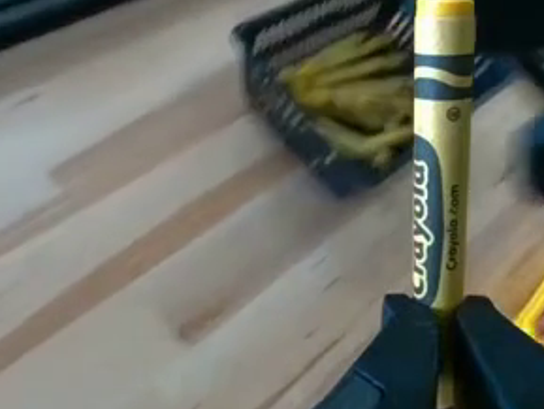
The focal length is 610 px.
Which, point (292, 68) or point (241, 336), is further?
point (292, 68)

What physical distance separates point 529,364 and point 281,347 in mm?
250

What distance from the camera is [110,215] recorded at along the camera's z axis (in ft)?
1.063

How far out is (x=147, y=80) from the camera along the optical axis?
0.366m

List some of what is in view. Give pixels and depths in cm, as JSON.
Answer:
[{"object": "black tray", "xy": [334, 80], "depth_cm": 38.8}, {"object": "yellow crayon", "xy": [439, 185], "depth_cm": 8.9}]

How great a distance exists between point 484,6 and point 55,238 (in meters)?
0.255

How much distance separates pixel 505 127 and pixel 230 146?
0.669ft

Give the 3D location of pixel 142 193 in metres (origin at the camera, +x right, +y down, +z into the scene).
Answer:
(-0.065, -0.006, 0.334)

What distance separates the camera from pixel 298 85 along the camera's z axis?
37.9cm

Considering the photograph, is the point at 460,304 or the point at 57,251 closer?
the point at 460,304

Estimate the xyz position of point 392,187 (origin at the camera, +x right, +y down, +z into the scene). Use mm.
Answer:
(76, -11, 375)

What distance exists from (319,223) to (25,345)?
156 mm

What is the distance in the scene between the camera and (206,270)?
1.058ft

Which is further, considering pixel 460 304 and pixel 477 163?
pixel 477 163

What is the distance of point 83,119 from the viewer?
34.5 centimetres

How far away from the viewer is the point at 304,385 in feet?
1.007

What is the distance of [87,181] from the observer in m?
0.330

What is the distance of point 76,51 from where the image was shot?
362mm
